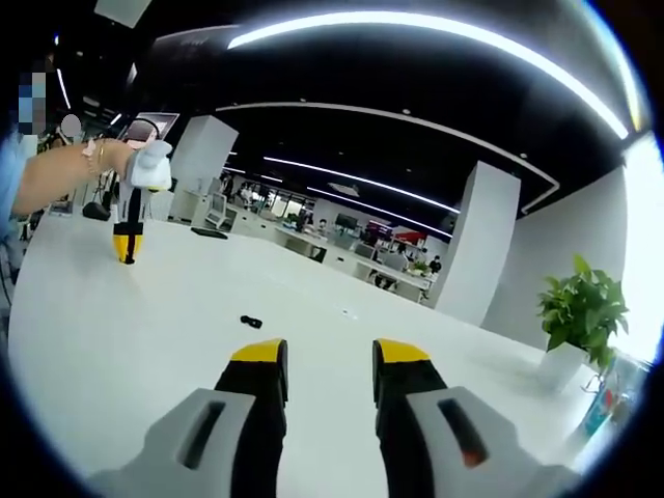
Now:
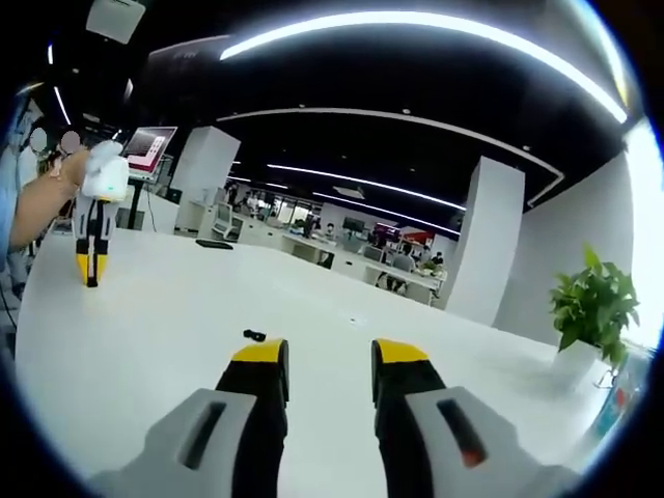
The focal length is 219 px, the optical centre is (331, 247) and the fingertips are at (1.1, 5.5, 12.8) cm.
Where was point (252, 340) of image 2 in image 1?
[249, 327]
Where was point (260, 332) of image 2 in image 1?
[257, 319]
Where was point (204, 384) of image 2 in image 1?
[202, 382]
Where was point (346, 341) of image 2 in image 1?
[342, 337]
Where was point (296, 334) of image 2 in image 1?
[293, 328]
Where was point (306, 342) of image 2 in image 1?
[303, 338]
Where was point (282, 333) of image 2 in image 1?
[279, 322]
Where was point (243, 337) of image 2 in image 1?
[240, 323]
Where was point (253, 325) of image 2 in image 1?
[250, 312]
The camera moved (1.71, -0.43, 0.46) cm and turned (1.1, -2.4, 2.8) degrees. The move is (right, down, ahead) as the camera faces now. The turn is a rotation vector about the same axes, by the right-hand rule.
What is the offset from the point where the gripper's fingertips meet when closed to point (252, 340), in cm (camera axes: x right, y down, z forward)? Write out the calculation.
In image 1: (249, 327)
Lens distortion: too large to triangulate
Depth by eye: about 26.7 cm
Right of the camera: about -10.9 cm
Down from the camera: about 12.8 cm
From the fingertips = (right, down, depth) - fingertips = (-10.9, 12.8, 26.7) - (1.1, 5.5, 12.8) = (-12.0, 7.3, 13.9) cm
Is that point where the fingertips would close? no
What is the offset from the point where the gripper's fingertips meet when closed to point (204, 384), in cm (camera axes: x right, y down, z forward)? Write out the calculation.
In image 1: (202, 382)
Lens distortion: too large to triangulate
Depth by eye: about 15.2 cm
Right of the camera: about -12.1 cm
Down from the camera: about 13.1 cm
From the fingertips = (right, down, depth) - fingertips = (-12.1, 13.1, 15.2) - (1.1, 5.5, 12.8) = (-13.2, 7.6, 2.4) cm
Is that point where the fingertips would close? no
